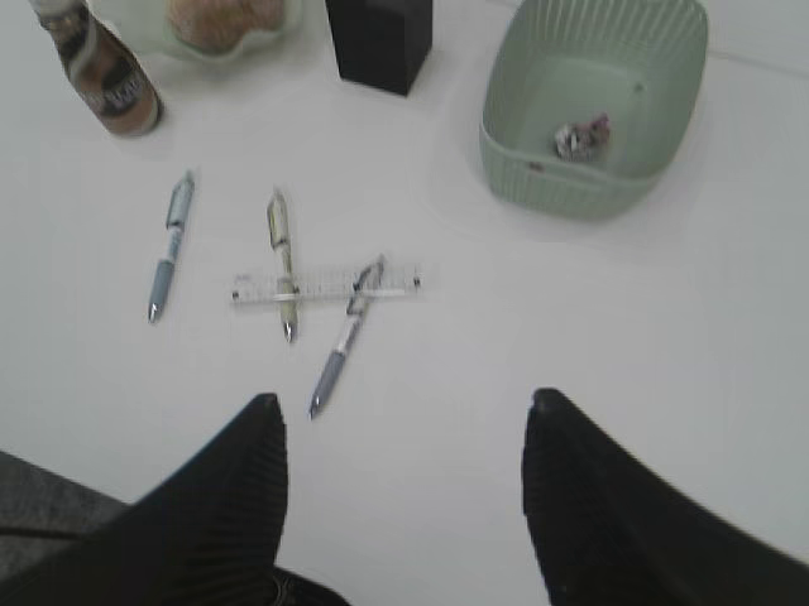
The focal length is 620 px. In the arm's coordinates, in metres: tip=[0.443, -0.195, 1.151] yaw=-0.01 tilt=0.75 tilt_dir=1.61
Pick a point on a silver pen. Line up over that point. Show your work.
Silver pen: at (372, 274)
Going straight down, the gripper lands at: (416, 467)
Error right in the picture ≈ -0.034 m
Error up in the picture ≈ 0.155 m
Picture right, in the arm's axes = (cos(yaw), sin(yaw)) = (cos(-0.01), sin(-0.01)) = (1.000, -0.010)
Picture up, in the arm's axes = (-sin(yaw), cos(yaw)) = (0.010, 1.000)
Move = error right × picture right + error up × picture up = -0.034 × (1.000, -0.010) + 0.155 × (0.010, 1.000) = (-0.032, 0.155) m
Target = tip + move = (0.443, -0.195) + (-0.032, 0.155) = (0.411, -0.040) m
Length of the move = √((-0.032)² + 0.155²) = 0.158 m
Lined up before the move (within 0.02 m)? 0.158 ≥ 0.02, so no
